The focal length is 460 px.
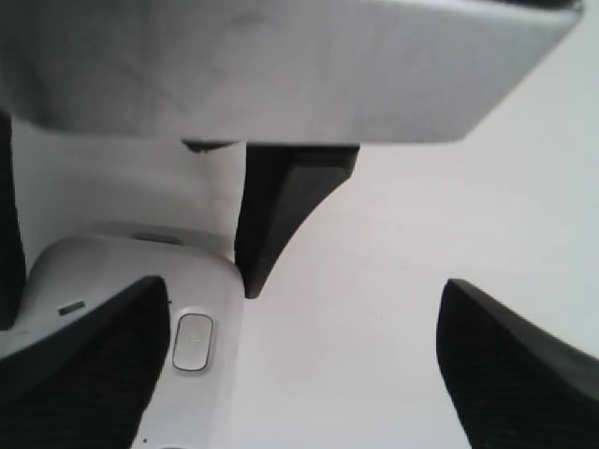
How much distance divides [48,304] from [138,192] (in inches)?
2.31

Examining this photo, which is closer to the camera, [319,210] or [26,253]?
[26,253]

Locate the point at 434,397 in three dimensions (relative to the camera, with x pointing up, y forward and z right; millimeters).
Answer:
(-83, 200, 59)

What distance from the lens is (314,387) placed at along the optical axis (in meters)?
0.187

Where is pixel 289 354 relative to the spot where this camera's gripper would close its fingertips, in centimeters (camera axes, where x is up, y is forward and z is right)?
(-2.7, 6.8, -0.5)

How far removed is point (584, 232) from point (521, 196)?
4.1cm

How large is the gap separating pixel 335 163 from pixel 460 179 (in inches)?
5.14

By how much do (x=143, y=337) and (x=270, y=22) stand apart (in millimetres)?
69

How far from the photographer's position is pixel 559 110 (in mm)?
276

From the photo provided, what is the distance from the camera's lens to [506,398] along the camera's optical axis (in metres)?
0.075

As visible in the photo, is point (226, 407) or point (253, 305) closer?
point (226, 407)

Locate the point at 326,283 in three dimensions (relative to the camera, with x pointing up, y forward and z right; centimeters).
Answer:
(-3.4, 20.2, 1.2)

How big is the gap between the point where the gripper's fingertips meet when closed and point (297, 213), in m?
0.038

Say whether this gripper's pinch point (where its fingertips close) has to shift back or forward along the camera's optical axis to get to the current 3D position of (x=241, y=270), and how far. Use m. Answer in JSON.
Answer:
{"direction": "forward", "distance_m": 0.051}

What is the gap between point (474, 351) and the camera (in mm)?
89

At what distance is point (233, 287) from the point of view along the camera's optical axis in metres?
0.167

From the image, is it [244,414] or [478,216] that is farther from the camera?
[478,216]

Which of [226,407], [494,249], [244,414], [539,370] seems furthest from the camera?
[494,249]

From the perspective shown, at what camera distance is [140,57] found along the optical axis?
0.045 metres

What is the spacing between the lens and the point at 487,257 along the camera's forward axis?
0.753 feet

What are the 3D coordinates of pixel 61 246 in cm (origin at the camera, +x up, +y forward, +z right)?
(-1.4, 15.5, -7.9)

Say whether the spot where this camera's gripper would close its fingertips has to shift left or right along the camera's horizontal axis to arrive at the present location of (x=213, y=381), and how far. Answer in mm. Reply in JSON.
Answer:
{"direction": "left", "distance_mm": 30}

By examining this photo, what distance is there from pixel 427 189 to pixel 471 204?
2.5 centimetres

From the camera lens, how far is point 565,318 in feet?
0.759

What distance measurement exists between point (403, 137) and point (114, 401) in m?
0.063

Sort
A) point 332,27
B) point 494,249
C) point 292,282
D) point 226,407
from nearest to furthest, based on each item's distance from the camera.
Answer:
point 332,27 < point 226,407 < point 292,282 < point 494,249

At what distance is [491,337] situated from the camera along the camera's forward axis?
88 millimetres
